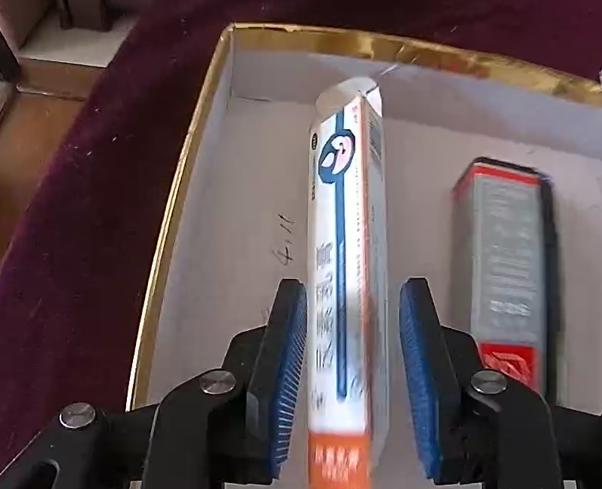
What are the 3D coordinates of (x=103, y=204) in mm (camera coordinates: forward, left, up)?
(167, 77, 13)

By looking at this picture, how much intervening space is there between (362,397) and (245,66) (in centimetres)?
13.3

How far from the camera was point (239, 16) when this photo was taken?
203 millimetres

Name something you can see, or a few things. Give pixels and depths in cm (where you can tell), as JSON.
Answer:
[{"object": "gold-rimmed tray", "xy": [195, 151], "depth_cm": 14.5}, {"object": "ointment carton", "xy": [346, 272]}]

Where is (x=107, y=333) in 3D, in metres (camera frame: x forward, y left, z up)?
(0.152, 0.068, -0.033)

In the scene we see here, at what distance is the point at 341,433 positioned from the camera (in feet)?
0.37

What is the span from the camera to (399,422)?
0.15m

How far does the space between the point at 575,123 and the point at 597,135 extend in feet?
0.05

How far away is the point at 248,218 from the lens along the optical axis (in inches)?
6.80

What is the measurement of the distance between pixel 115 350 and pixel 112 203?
55mm

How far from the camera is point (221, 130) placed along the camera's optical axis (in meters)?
0.18

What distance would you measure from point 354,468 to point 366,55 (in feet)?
0.48

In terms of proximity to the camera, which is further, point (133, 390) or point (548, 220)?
point (548, 220)

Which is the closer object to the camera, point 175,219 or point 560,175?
point 175,219

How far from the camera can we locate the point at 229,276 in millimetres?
164

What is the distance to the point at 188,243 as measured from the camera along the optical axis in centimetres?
15.3

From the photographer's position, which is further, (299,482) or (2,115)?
(2,115)

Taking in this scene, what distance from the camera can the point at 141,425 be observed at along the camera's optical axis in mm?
78
